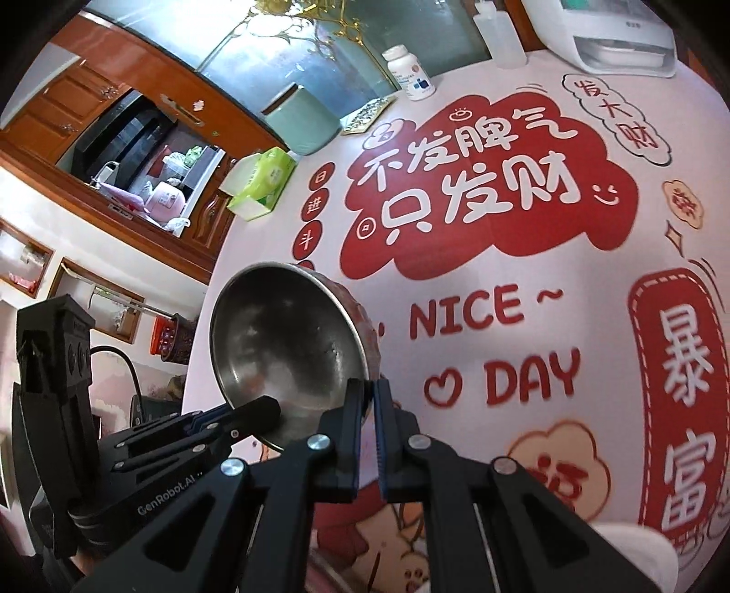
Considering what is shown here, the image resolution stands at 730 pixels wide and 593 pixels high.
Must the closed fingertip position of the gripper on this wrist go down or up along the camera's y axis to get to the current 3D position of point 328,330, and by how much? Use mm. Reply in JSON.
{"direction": "up", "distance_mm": 26}

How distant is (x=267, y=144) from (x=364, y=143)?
13.03 inches

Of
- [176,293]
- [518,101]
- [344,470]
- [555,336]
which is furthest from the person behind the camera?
[176,293]

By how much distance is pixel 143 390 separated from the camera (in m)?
1.173

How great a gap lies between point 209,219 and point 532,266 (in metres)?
1.493

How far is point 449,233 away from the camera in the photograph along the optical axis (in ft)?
0.782

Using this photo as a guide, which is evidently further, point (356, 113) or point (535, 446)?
point (356, 113)

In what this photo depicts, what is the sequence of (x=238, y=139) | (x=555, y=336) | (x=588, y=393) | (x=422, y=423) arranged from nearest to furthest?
1. (x=588, y=393)
2. (x=555, y=336)
3. (x=422, y=423)
4. (x=238, y=139)

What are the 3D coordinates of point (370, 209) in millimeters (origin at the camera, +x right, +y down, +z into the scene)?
(4, -124, 312)

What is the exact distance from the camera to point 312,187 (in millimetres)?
415

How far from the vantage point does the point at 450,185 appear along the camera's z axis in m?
0.258

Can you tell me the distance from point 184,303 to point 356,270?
1.552 m

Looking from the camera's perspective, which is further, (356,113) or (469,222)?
(356,113)

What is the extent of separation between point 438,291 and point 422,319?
0.027m

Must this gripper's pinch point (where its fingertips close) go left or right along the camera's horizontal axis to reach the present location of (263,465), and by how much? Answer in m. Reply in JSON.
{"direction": "left", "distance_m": 0.033}

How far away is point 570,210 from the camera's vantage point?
0.176 metres

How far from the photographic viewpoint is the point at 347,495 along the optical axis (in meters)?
0.069

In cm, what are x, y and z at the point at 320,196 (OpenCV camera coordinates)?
(-6.8, -17.6, 38.8)

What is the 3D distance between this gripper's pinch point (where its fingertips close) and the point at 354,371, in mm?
25

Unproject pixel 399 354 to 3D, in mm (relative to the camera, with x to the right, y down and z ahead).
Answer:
(27, 33, 225)

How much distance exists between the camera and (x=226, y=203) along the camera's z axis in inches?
53.11

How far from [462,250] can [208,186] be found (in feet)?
5.043

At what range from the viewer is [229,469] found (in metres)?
0.065

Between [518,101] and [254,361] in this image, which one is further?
[518,101]

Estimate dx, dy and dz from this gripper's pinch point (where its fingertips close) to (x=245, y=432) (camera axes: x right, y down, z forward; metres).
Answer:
(-0.071, 0.032, 0.011)

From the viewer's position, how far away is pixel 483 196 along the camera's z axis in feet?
0.756

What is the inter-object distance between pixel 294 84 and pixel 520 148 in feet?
1.333
